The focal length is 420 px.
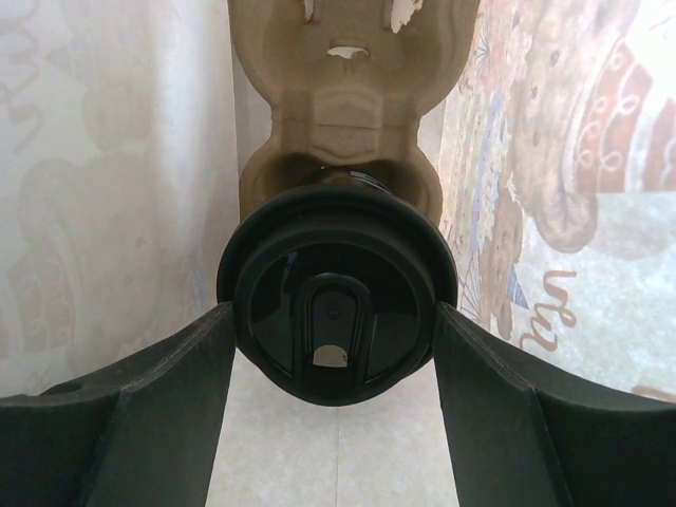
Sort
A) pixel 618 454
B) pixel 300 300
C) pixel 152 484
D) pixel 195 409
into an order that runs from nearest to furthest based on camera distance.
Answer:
1. pixel 618 454
2. pixel 152 484
3. pixel 195 409
4. pixel 300 300

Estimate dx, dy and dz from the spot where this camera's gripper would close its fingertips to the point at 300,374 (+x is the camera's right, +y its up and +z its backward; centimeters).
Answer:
(-1.2, -2.3, 0.0)

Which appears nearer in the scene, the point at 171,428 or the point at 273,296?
the point at 171,428

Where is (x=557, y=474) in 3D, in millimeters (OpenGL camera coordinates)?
(34, -34, -64)

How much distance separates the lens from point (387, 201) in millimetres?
137

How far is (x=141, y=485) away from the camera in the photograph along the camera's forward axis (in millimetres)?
76

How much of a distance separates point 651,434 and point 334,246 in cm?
9.7

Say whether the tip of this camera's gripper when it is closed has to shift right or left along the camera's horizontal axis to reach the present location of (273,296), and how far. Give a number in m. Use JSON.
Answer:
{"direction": "left", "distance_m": 0.021}

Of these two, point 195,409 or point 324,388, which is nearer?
point 195,409

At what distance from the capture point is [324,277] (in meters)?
0.135

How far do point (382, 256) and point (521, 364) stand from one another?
54 mm

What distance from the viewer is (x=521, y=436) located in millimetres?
75

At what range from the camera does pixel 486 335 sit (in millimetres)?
111

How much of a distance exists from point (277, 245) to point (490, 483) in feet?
0.281

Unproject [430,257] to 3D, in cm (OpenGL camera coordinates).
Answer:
(3.1, 0.0, -14.0)

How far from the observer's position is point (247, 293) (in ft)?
0.458

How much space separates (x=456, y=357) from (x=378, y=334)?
3.4 cm

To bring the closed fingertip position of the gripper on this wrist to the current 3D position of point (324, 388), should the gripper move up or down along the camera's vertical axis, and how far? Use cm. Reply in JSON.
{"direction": "down", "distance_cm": 2.8}

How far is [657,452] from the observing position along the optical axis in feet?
0.156

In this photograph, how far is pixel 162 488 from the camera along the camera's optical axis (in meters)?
0.085

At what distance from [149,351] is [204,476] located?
0.133 feet

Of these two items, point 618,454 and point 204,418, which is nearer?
point 618,454

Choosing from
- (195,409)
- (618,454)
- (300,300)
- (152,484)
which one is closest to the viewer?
(618,454)

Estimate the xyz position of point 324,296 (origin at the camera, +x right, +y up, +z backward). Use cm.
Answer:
(-0.5, -1.3, -14.0)

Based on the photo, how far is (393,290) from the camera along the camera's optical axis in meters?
0.136

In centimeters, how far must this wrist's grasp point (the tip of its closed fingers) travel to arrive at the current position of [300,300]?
1.6

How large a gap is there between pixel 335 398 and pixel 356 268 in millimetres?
50
